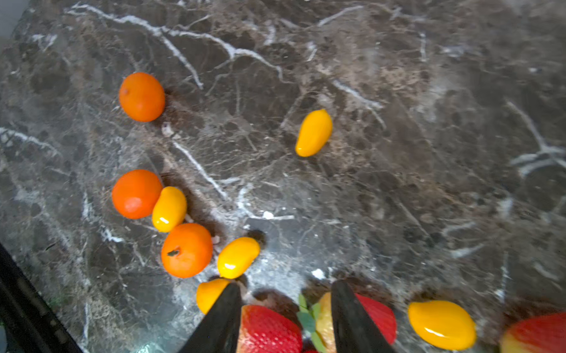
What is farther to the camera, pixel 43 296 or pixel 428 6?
pixel 43 296

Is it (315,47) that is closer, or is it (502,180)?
(502,180)

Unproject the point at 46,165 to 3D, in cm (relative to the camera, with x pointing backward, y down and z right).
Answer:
(-26.6, -1.3, -28.9)

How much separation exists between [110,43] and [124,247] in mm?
226

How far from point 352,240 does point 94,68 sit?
1.128 feet

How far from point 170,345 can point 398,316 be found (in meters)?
0.210

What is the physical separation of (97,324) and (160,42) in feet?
0.968

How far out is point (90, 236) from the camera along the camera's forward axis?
9.57 inches

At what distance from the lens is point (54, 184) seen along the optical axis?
0.261 metres

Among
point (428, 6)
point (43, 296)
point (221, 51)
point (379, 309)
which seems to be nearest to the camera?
point (379, 309)

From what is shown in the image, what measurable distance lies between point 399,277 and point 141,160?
27.0 cm

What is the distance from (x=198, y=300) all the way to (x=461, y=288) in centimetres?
21.0

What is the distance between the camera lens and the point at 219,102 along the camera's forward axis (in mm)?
217

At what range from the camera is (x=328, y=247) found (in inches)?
7.20

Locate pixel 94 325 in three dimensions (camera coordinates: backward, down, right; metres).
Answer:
(-0.233, 0.148, -0.200)

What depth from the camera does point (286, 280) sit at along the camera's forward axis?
0.189 m

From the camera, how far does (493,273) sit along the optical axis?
0.508 ft

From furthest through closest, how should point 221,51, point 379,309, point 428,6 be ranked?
point 221,51
point 428,6
point 379,309

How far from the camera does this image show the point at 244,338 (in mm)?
161

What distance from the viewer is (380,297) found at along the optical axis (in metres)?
0.171

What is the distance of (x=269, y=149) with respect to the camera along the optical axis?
20.1 cm

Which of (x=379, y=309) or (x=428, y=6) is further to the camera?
(x=428, y=6)

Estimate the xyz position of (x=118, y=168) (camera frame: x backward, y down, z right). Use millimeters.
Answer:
(-241, -9, -183)
